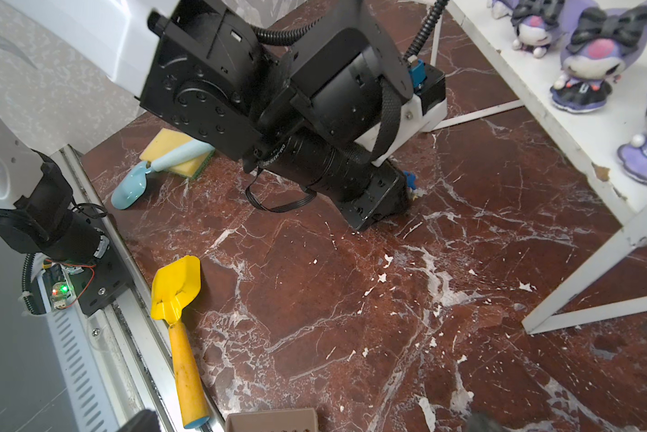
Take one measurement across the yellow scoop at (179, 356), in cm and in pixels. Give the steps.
True size ≈ 19.0 cm
Opposite edges: (173, 263), (184, 427)
Size in pixels = sqrt((184 - 173)^2 + (427 - 263)^2) = 164 px
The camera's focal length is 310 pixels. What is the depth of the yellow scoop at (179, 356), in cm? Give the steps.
Depth = focal length * true size / size in pixels = 310 * 19.0 / 164 = 35.9 cm
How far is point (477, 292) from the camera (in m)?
0.323
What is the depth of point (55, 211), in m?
0.368
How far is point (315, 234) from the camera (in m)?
0.402
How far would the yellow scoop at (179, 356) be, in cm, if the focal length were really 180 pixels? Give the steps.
Depth = focal length * true size / size in pixels = 180 * 19.0 / 164 = 20.9 cm
